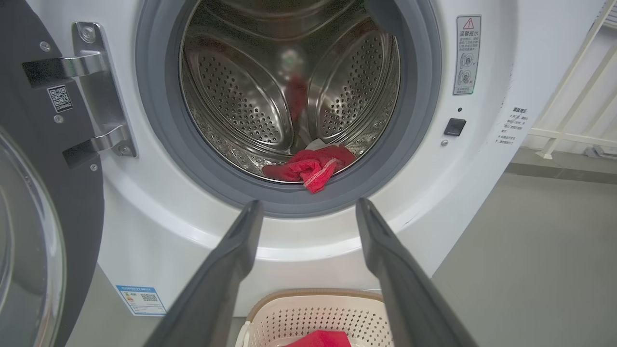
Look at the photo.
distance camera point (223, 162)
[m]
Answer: 0.374 m.
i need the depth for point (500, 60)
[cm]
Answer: 24.9 cm.
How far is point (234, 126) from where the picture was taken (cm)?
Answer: 64.5 cm.
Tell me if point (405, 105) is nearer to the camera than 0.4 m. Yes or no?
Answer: Yes.
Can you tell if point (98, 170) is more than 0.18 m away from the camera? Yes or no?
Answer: Yes.
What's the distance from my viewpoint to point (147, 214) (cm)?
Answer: 32.3 cm.
